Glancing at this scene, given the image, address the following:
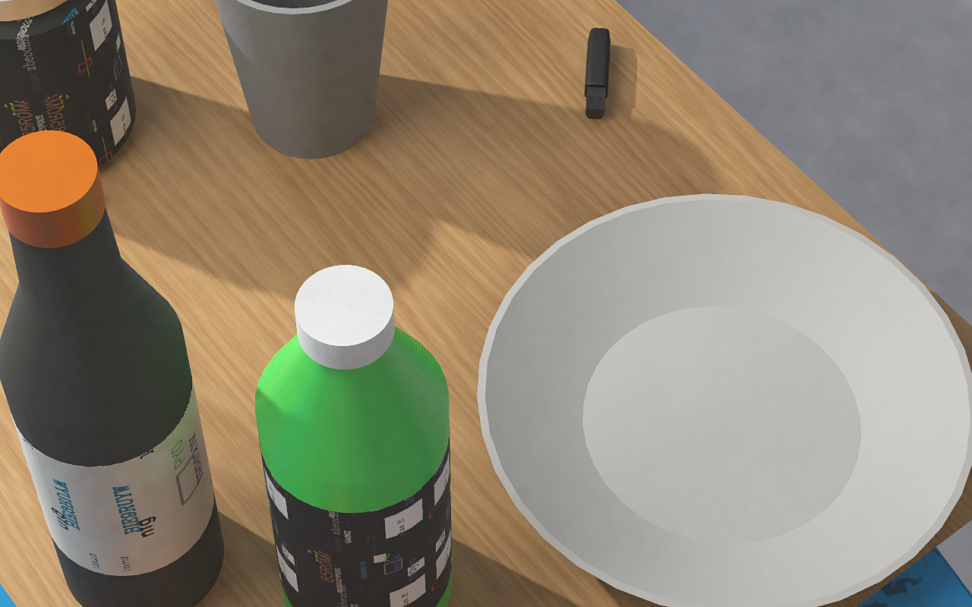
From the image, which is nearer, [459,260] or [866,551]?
[866,551]

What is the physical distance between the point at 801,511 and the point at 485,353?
13.4cm

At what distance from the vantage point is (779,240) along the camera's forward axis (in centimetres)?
88.4

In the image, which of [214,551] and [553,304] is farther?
[553,304]

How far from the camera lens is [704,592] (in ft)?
2.598

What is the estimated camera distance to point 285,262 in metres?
0.899

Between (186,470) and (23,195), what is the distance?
0.148m

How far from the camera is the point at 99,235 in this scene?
64.7cm

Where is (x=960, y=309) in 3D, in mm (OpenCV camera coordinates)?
(422, 6, 1960)

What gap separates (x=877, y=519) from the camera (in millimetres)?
817

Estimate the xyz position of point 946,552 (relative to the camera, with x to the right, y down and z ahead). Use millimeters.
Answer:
(380, 206, 1821)

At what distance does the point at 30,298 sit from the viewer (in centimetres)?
66.4

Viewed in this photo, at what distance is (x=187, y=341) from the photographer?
0.876m

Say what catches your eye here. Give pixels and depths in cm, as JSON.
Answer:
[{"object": "bottle", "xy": [102, 392], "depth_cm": 68.4}]

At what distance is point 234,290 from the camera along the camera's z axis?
2.923 feet

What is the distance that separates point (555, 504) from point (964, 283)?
123.3 cm

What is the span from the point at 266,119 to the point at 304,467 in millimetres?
254
